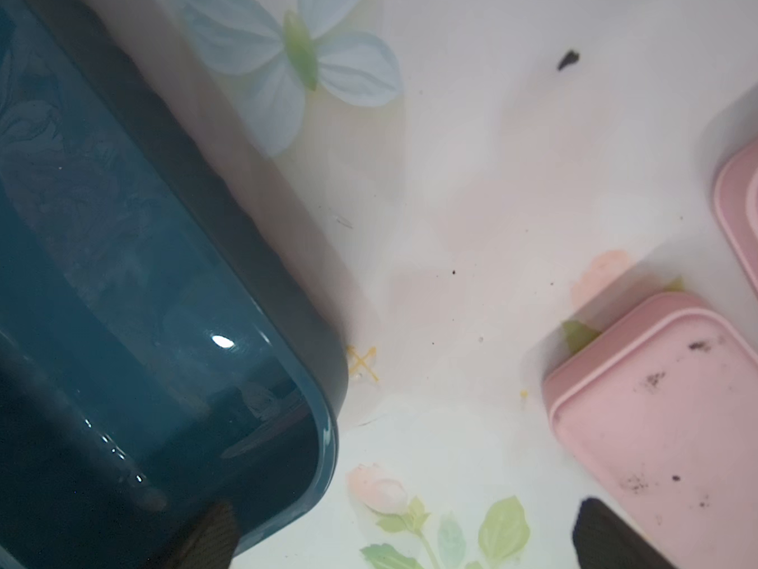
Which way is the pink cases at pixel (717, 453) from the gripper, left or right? right
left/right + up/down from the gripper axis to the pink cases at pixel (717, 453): right 14.6 cm, down 5.1 cm
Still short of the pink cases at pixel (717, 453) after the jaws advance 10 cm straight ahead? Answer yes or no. no
